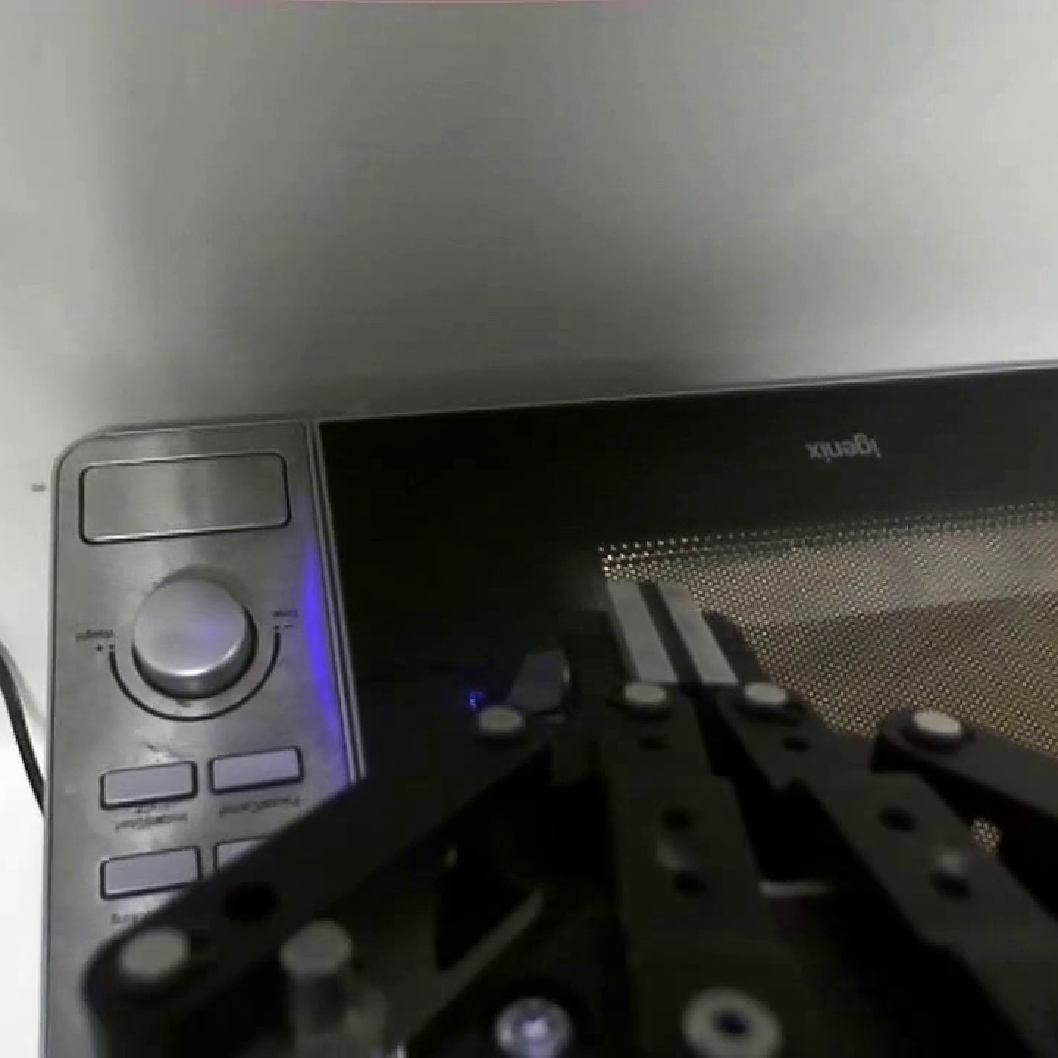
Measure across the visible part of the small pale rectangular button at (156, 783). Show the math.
True size ≈ 2.4 cm
Edges: (100, 791), (196, 778)
Apparent size = √((196 - 100)² + (791 - 778)²) = 97 px
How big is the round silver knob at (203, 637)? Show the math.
True size ≈ 3.2 cm
Edges: (131, 637), (253, 637)
Apparent size = 253 - 131 = 122 px
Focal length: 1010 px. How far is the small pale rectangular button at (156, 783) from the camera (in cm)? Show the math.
Distance = focal length · true size / apparent size = 1010 · 2.4 / 97 = 25.0 cm
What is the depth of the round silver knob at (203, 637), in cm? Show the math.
Distance = focal length · true size / apparent size = 1010 · 3.2 / 122 = 26.5 cm
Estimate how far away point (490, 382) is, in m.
0.338
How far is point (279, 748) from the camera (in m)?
0.264
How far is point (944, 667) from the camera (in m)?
0.303
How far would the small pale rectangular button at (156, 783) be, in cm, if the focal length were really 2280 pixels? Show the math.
Distance = focal length · true size / apparent size = 2280 · 2.4 / 97 = 56.4 cm
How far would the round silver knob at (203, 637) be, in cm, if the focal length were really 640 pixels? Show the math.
Distance = focal length · true size / apparent size = 640 · 3.2 / 122 = 16.8 cm
